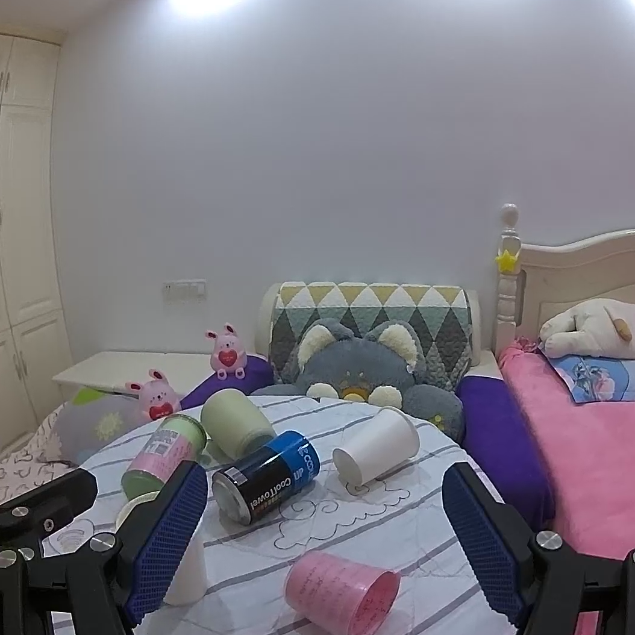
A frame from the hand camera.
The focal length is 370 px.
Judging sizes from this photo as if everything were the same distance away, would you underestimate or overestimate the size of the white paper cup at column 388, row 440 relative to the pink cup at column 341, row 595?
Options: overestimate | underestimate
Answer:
underestimate
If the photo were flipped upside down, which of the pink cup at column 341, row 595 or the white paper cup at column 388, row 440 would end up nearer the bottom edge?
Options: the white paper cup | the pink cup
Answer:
the white paper cup
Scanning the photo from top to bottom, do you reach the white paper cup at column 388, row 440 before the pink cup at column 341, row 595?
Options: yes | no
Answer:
yes
